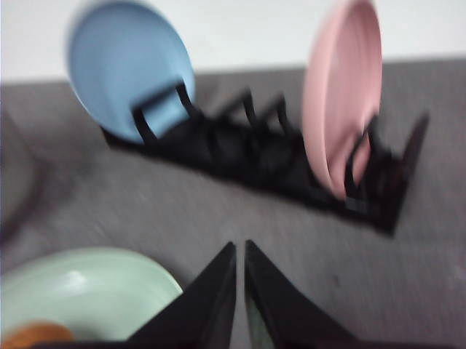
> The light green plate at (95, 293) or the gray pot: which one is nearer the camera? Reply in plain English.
Pretty sure it's the light green plate.
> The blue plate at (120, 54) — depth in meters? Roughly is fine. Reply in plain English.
0.46 m or so.
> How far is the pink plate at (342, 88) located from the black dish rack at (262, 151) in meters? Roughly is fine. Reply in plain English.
It comes to 0.12 m.
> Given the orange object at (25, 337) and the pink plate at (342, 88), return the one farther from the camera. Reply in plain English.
It's the pink plate.
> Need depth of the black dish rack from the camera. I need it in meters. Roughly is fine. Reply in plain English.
The black dish rack sits about 0.42 m away.
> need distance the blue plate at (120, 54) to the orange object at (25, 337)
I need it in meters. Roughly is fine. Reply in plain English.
Somewhere around 0.37 m.
